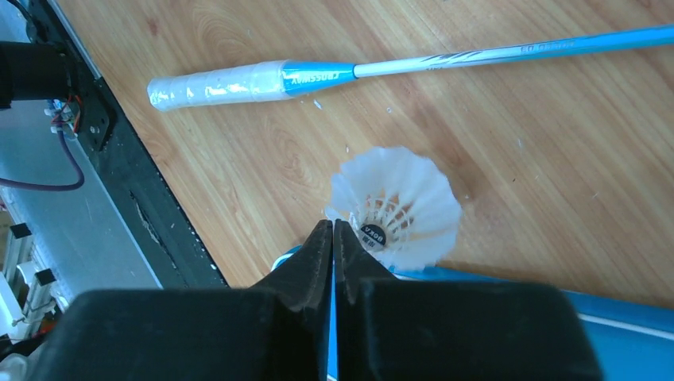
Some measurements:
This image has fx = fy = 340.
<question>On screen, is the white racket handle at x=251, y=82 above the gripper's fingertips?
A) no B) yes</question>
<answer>B)</answer>
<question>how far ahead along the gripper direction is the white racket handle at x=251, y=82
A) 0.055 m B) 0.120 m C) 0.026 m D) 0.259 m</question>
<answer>B)</answer>
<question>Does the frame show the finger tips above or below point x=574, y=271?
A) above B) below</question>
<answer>A)</answer>
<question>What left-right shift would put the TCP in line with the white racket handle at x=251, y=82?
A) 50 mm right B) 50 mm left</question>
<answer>B)</answer>
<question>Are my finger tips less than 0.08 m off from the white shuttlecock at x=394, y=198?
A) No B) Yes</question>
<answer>B)</answer>
